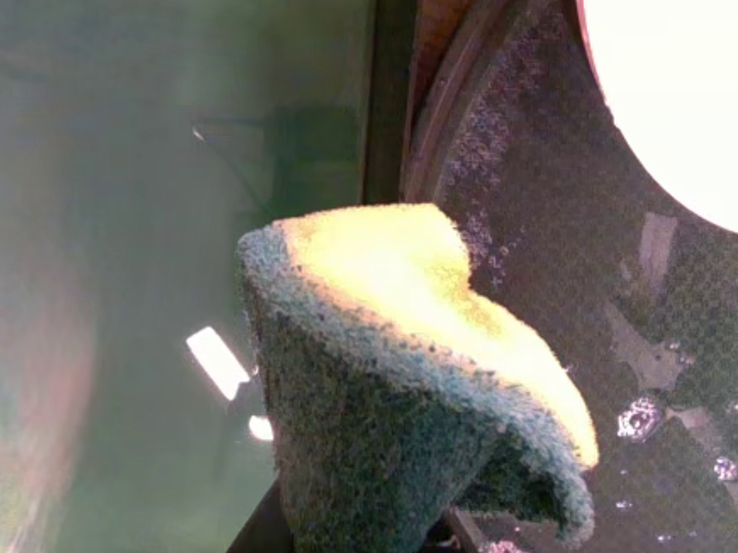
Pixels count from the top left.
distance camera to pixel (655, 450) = 21.2 cm
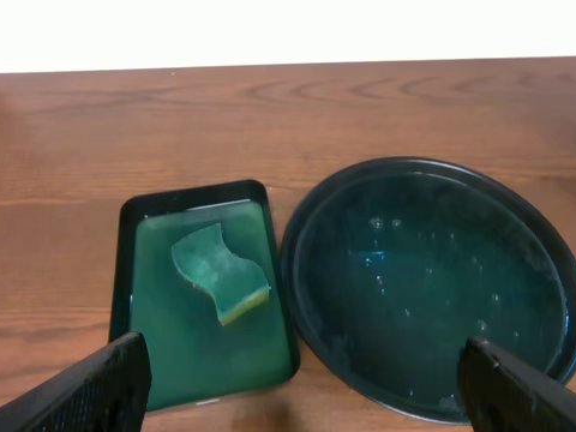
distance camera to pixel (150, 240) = 50.9 cm
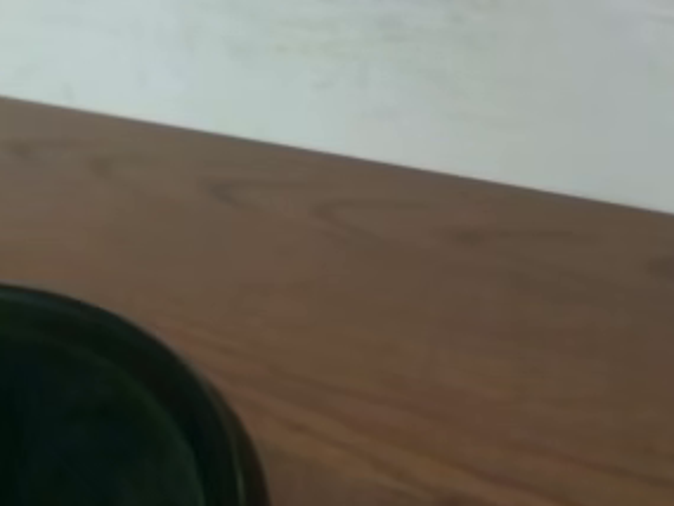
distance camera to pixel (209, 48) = 64.5 cm
